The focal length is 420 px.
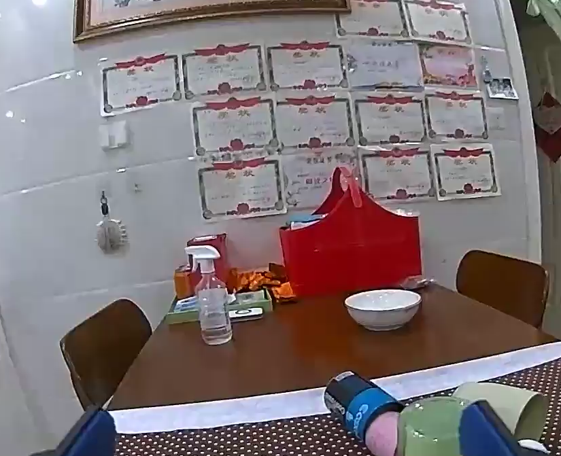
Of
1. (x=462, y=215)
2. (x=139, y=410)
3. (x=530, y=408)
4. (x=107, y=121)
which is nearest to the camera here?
(x=530, y=408)

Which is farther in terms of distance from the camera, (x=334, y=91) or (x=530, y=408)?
(x=334, y=91)

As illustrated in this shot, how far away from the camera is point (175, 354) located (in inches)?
32.87

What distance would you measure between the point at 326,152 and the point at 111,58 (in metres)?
0.82

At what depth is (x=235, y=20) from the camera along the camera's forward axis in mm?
1335

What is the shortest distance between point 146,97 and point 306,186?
2.035 feet

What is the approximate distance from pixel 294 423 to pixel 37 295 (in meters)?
1.19

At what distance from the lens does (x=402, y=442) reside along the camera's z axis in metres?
0.27

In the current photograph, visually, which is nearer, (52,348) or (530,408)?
(530,408)

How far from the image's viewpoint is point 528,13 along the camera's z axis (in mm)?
1461

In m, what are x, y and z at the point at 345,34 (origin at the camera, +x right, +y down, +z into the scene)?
(0.224, -0.698, 1.379)

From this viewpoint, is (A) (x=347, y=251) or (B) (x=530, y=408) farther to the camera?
(A) (x=347, y=251)

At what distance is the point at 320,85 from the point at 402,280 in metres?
0.70

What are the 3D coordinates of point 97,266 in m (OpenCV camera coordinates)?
(-0.622, 0.114, 1.328)

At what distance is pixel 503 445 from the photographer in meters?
0.08

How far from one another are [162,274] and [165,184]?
0.30 metres

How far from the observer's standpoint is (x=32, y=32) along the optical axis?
1.25 meters

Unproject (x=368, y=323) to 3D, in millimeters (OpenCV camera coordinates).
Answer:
(185, 199, 852)

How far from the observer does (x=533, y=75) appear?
2.13m

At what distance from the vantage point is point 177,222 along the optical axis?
135.1cm

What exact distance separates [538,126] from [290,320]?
2.13 meters

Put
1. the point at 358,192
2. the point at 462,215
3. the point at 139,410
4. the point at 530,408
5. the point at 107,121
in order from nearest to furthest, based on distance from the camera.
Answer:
the point at 530,408
the point at 139,410
the point at 358,192
the point at 107,121
the point at 462,215

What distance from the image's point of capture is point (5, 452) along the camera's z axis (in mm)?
1060
